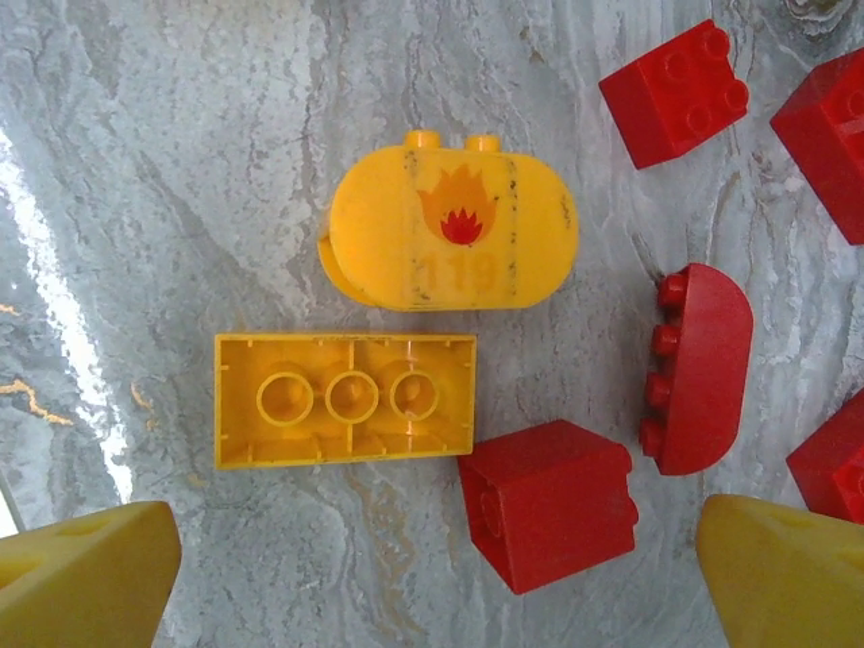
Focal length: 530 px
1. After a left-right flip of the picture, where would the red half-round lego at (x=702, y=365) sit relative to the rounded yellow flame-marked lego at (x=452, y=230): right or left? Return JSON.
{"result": "left"}
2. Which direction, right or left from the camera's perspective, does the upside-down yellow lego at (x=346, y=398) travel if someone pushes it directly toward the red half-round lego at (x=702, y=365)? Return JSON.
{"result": "right"}
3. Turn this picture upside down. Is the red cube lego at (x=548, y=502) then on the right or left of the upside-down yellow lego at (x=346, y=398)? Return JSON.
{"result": "left"}
